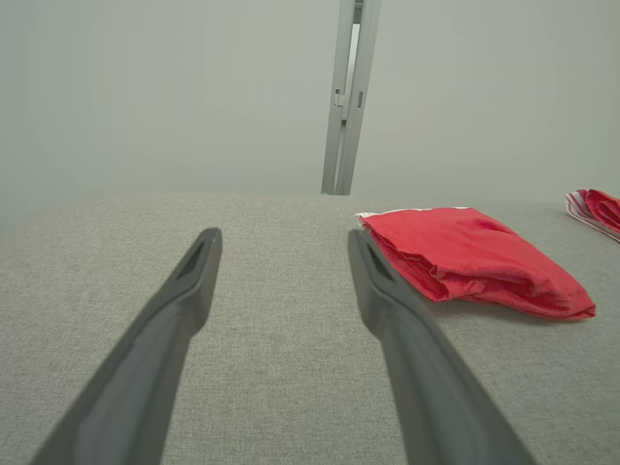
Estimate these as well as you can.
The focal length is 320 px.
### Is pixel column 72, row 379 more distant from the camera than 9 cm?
yep

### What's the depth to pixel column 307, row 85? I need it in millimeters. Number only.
716

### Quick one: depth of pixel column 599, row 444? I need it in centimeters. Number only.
22.0

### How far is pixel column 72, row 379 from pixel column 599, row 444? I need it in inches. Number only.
14.3

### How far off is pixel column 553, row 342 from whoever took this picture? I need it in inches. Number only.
11.1

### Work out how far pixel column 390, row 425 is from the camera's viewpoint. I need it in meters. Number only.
0.213

